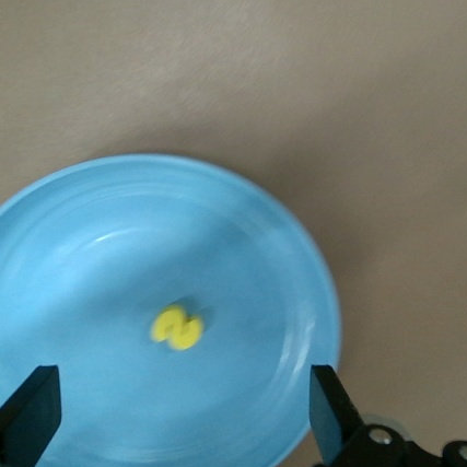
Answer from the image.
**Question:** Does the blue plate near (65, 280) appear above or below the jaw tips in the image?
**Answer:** above

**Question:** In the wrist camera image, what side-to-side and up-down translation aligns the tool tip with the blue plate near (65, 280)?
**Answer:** 6.6cm to the left and 2.3cm up

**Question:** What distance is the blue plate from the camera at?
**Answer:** 21.7cm

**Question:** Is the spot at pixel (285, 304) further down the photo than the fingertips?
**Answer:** no

